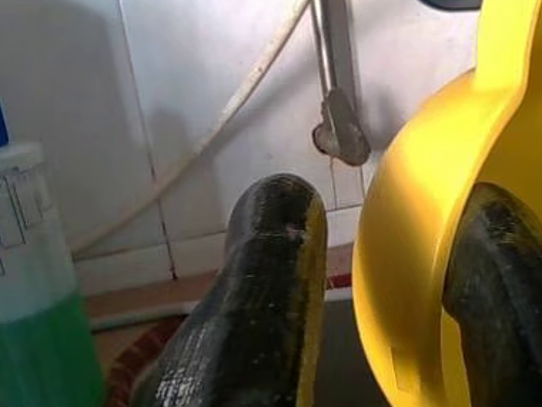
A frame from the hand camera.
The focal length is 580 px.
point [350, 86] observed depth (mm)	530
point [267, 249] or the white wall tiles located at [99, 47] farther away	white wall tiles located at [99, 47]
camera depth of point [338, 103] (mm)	476
